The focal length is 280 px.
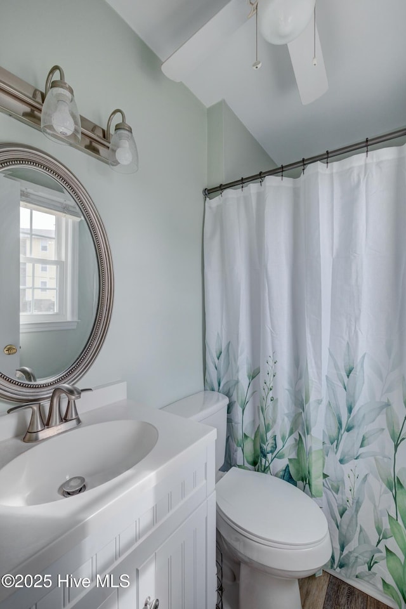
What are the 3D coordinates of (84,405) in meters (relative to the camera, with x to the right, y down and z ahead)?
(-0.43, 0.37, 1.00)

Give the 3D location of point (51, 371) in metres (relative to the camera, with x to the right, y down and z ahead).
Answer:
(-0.51, 0.23, 0.93)

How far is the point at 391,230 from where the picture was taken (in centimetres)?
112

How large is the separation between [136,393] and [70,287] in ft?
1.79

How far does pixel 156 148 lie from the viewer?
1354 mm

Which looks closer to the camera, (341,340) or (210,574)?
(210,574)

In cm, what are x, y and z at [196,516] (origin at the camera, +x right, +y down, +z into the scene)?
(-2, 63, 83)

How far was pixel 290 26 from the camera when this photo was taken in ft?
3.04

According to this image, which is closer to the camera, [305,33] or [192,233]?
[305,33]

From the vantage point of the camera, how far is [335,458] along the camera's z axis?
1.25 metres

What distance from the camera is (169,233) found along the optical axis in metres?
1.42

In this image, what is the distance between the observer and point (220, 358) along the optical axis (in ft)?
5.23

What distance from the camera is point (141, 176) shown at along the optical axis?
127 centimetres

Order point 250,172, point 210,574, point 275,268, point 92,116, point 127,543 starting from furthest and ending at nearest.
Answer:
point 250,172, point 275,268, point 92,116, point 210,574, point 127,543

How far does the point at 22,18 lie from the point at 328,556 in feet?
6.77

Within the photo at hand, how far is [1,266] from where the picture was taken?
83 cm

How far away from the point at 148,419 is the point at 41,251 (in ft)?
2.21

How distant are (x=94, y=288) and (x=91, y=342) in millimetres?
204

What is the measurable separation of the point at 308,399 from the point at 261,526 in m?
0.54

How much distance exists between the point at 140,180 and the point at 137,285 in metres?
0.48

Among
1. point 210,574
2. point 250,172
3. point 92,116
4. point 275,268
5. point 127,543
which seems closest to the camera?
point 127,543

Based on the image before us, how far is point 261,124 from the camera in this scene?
1874 mm

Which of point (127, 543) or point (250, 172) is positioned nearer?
point (127, 543)
